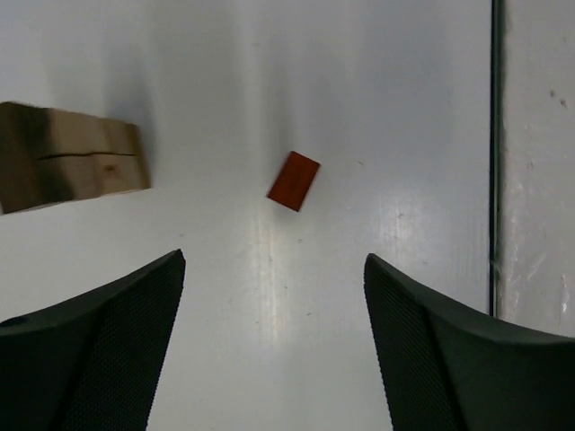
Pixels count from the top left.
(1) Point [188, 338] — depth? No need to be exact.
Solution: roughly 340 mm
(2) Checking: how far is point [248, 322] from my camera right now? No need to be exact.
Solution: roughly 333 mm
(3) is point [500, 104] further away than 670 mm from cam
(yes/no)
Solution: no
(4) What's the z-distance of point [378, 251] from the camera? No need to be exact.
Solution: roughly 312 mm
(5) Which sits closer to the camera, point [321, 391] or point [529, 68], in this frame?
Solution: point [529, 68]
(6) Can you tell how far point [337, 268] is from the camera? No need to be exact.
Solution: roughly 317 mm
